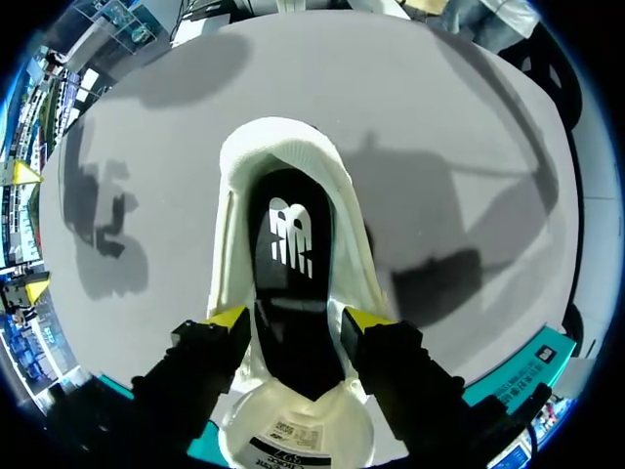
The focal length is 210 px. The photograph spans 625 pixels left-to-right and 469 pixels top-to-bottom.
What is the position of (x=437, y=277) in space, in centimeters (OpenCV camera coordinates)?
(14.2, 4.7, 18.5)

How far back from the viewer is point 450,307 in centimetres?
18.8

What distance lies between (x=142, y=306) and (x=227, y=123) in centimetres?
25.1

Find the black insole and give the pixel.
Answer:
[290,235]

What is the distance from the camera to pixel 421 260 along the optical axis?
0.605ft

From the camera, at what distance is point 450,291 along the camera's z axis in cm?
18.6

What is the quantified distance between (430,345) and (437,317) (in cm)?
4.1

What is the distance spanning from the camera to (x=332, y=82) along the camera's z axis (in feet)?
0.56

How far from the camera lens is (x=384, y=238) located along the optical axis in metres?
0.18

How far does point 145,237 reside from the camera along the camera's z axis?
19.1 centimetres

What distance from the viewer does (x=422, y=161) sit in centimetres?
17.6

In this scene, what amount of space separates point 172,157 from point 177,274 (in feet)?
0.42

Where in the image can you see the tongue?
[294, 430]

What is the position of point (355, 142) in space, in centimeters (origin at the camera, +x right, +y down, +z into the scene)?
(4.7, -8.6, 17.7)

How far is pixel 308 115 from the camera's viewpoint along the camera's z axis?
6.94 inches

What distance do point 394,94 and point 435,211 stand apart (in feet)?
0.44
